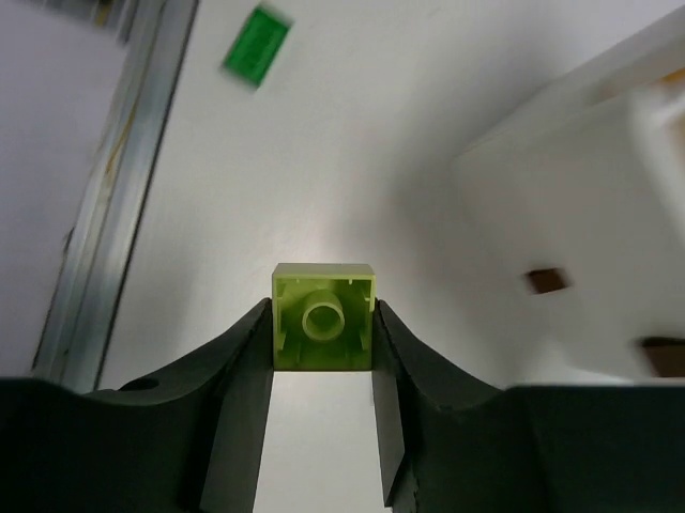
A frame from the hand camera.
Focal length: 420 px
Using depth, how far is the yellow-green lego at (323,317) from the point at (118,47)? Report lengths in centimeters. A rough figure will do. 29 cm.
Camera-to-yellow-green lego at (323,317) range? Report lengths in centimeters. A rough figure will do. 14 cm.
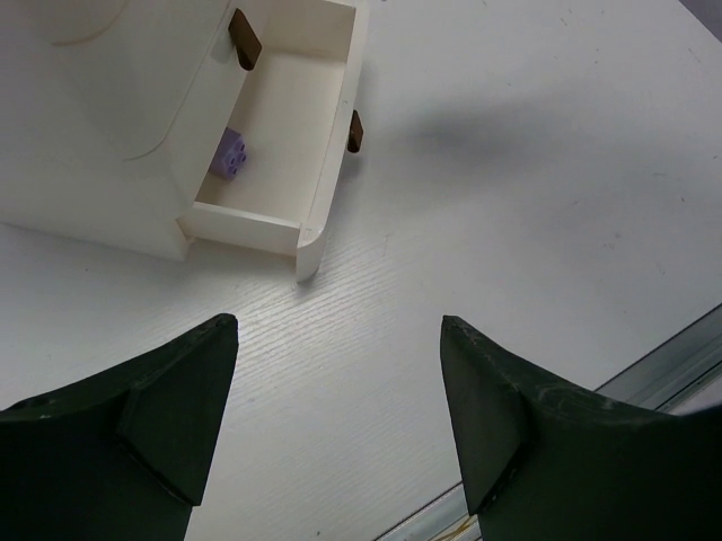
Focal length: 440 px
Using depth, how far is the point at (151,451) from the drawer at (322,182)? Report lengths in centimeters. A rough figure will do. 27 cm.
Camera-to-point at (596,251) range? Report lengths in centimeters. A rough figure will do. 44 cm.
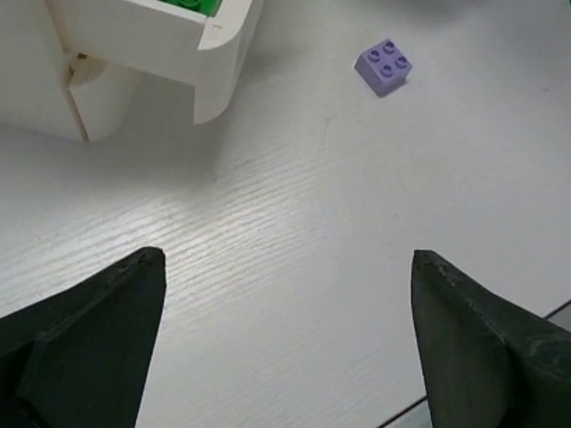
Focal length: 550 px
Using depth, how far is the point at (458,17) from the purple brick at (385,66)? Report lengths in centimeters. A rough figure will do. 11 cm.
Camera-to-point at (418,31) range? Report lengths in centimeters. A rough figure will do. 47 cm.
